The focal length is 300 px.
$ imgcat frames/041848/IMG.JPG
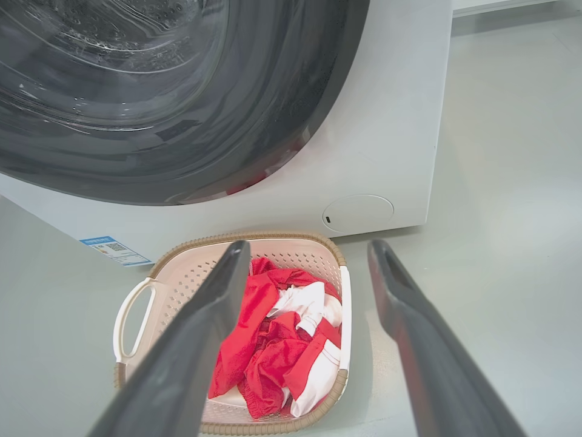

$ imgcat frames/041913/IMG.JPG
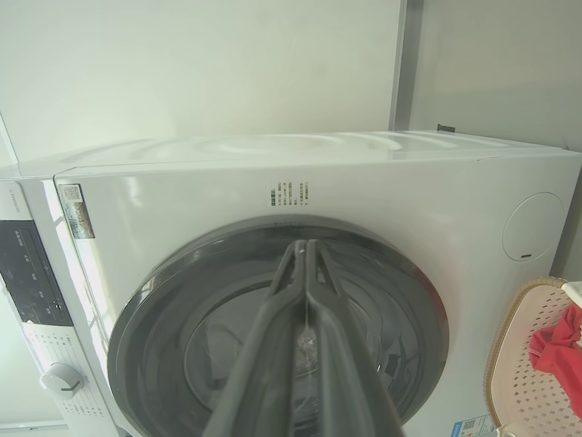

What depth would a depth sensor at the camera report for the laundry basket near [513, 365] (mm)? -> Approx. 419 millimeters.
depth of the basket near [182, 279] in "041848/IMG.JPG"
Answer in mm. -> Approx. 473 millimeters.
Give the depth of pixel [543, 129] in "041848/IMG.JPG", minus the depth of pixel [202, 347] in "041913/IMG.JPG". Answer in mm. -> 87 millimeters.
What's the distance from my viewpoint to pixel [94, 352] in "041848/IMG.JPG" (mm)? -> Approx. 572 millimeters.
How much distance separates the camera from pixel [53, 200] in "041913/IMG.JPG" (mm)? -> Approx. 383 millimeters.
